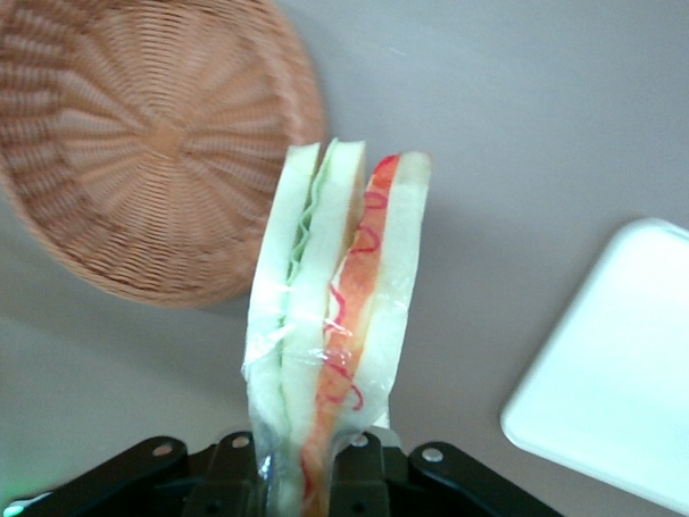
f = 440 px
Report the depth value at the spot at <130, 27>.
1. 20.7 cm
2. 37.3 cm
2
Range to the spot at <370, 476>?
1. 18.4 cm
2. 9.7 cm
2
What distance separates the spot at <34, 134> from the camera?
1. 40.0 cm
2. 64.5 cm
1
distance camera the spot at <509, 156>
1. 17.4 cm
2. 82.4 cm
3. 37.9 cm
3
